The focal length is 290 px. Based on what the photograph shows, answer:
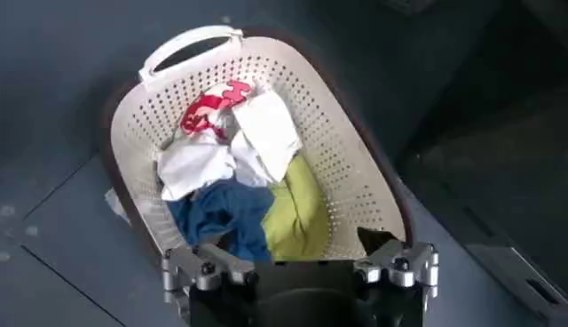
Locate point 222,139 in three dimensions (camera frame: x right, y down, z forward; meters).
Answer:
(-0.097, -0.039, 0.474)

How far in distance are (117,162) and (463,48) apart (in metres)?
0.916

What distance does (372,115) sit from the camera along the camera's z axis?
2.292 feet

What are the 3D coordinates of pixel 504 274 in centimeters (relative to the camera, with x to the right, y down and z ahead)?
(48.8, 24.1, 63.7)

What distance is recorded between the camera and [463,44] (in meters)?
0.828

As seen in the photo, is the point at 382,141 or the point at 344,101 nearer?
the point at 344,101

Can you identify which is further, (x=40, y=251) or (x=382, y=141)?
(x=382, y=141)

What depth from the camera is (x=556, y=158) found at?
408mm

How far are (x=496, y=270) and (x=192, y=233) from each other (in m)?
0.662

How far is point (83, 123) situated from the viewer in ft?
1.559

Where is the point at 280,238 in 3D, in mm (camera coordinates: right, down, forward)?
(-4, 132, 518)

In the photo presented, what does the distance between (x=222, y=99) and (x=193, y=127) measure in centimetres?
6.6

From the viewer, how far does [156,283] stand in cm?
46.8

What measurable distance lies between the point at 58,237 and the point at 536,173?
738mm

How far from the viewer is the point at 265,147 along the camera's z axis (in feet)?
1.529

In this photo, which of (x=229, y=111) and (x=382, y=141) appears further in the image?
(x=382, y=141)

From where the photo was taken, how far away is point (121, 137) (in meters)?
0.376

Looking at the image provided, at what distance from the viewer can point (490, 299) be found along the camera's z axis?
0.667 meters

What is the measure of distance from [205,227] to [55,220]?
0.233 meters

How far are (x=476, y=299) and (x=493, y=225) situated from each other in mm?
213

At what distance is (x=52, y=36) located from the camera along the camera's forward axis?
1.595ft
